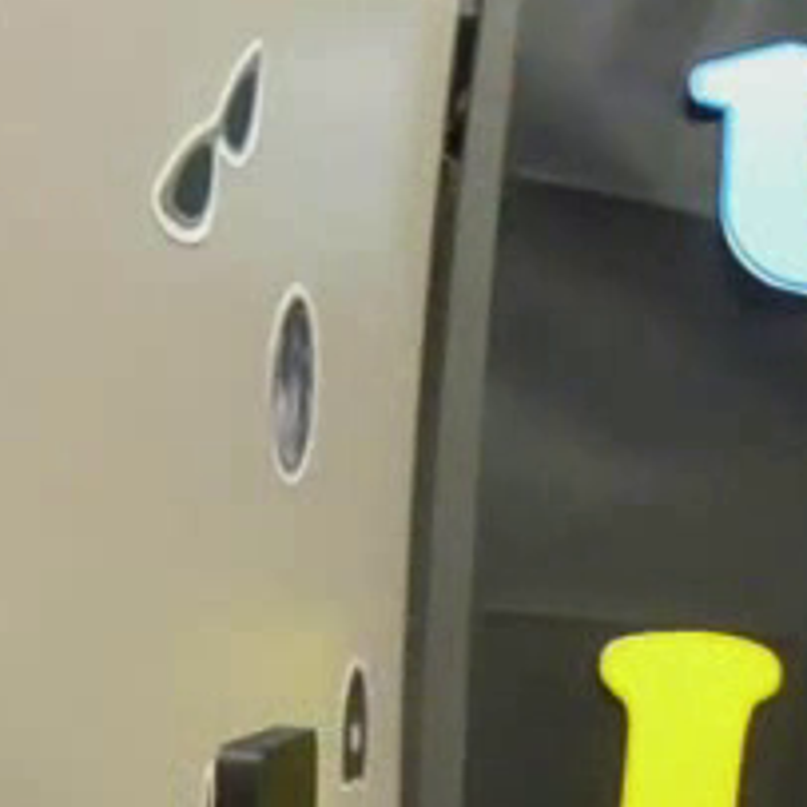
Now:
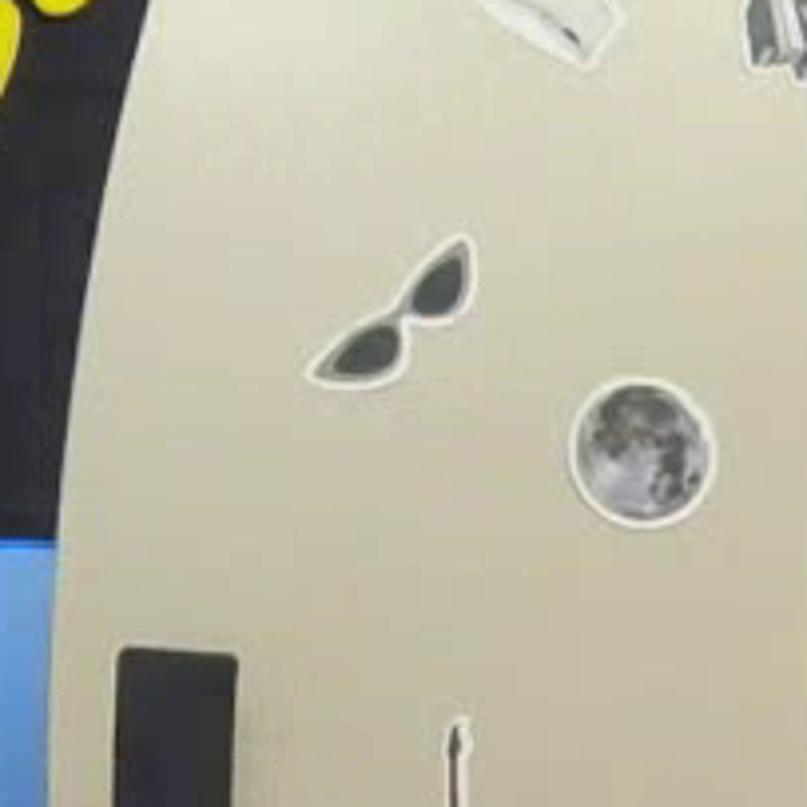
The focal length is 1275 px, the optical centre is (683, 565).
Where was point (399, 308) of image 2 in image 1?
moved
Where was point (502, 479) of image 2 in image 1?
moved
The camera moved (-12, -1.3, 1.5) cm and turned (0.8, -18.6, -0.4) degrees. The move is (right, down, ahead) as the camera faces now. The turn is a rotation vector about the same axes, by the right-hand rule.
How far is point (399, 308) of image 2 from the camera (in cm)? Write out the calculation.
Same point in image 1: it moved, so can't triangulate
Depth by eye ≈ 38.4 cm
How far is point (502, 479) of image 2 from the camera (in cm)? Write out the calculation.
Same point in image 1: it moved, so can't triangulate
Depth by eye ≈ 39.7 cm
